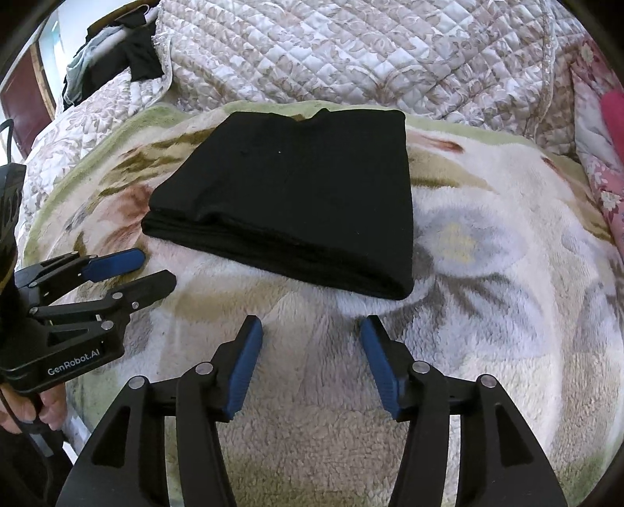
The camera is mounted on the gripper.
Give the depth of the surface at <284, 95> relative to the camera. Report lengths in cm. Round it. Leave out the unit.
36
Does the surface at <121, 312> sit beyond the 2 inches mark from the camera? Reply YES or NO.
YES.
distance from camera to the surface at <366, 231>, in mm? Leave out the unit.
123
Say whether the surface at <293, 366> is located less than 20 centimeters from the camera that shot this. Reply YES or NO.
YES.
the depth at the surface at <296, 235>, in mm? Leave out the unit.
120
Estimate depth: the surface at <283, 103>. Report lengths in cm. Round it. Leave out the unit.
34
